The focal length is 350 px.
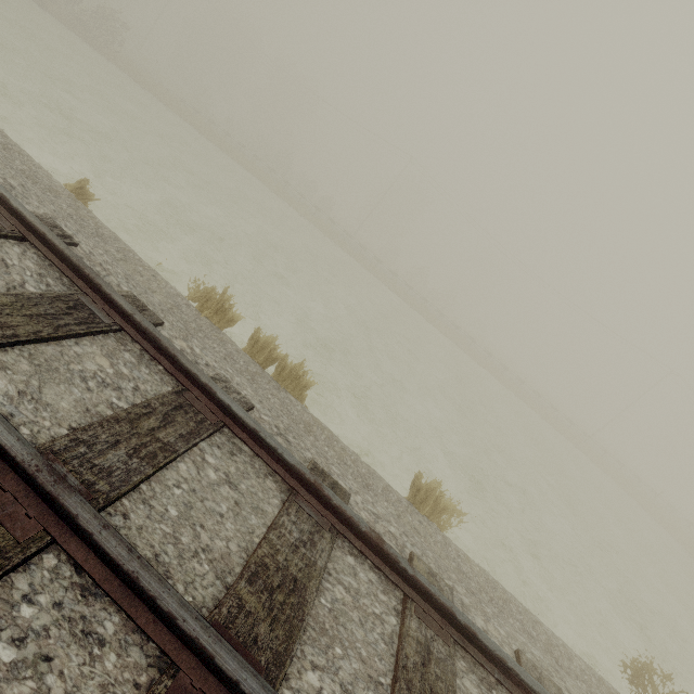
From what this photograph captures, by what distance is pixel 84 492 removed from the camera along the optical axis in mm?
2070

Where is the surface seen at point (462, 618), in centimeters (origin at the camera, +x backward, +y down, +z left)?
(-307, 241, -102)

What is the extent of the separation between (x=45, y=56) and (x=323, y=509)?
23.3 metres

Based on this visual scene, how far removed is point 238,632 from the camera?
2035mm

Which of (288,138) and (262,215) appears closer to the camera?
(262,215)

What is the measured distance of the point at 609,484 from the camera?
26.2 m

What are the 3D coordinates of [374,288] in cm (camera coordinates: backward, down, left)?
(-2708, -453, -216)

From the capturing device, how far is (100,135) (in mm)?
12586

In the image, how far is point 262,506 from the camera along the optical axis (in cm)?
291

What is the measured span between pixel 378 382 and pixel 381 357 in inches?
103

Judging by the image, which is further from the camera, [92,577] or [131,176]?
[131,176]

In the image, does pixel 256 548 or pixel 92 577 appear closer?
pixel 92 577

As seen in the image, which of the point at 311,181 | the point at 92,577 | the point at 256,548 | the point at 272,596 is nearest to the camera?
the point at 92,577

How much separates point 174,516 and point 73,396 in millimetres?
1182

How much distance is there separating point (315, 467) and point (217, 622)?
1.74 m

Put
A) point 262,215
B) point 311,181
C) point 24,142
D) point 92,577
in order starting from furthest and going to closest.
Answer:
1. point 311,181
2. point 262,215
3. point 24,142
4. point 92,577

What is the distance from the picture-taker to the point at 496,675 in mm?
3037

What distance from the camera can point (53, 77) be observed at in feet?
46.3

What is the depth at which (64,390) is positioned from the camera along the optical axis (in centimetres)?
257

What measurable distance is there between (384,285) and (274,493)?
2850 centimetres
